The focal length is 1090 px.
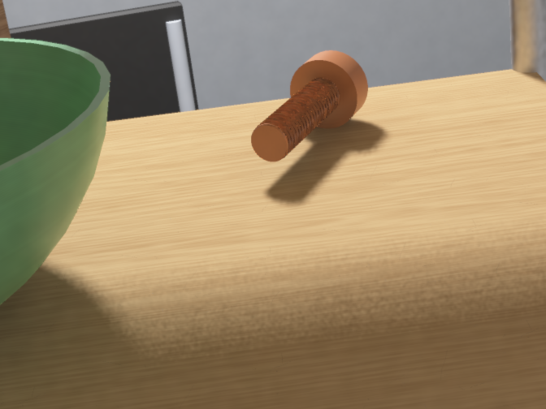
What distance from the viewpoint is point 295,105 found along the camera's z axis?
0.428 m

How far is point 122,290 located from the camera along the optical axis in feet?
1.146

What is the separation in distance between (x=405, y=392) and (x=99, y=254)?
0.139m

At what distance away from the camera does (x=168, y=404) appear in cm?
28.6

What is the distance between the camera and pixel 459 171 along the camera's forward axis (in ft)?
1.327

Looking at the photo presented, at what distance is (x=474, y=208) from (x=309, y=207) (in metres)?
0.059

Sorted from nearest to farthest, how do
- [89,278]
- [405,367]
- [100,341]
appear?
[405,367], [100,341], [89,278]

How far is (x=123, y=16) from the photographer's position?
6.250 feet

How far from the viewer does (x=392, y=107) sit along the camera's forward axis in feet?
1.571

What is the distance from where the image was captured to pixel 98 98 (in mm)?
319

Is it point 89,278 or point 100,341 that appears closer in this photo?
point 100,341

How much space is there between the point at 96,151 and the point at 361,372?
0.101 m

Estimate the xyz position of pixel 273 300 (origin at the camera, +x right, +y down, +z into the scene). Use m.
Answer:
(0.000, 0.029, 0.331)

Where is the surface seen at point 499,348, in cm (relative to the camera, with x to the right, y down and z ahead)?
(6.1, 3.9, 29.1)

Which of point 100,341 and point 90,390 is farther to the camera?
point 100,341

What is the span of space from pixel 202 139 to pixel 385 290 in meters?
0.165

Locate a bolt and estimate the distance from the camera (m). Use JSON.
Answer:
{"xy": [315, 101], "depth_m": 0.436}

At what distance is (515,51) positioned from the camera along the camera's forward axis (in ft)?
1.642
